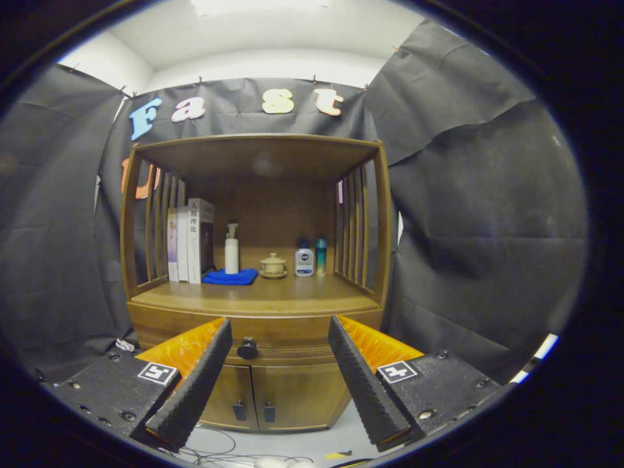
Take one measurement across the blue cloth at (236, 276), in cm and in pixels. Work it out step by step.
Actual size: about 15.3 cm
Edge pixels: (204, 277), (256, 276)
Apparent size = sqrt((256 - 204)^2 + (277 - 276)^2) = 52 px
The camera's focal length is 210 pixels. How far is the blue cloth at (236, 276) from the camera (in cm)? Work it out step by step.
Depth = focal length * actual size / apparent size = 210 * 15.3 / 52 = 61.8 cm
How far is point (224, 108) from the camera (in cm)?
103.6
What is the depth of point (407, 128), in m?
0.748
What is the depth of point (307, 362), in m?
0.355
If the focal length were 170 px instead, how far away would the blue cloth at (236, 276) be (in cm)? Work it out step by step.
Depth = focal length * actual size / apparent size = 170 * 15.3 / 52 = 50.0 cm
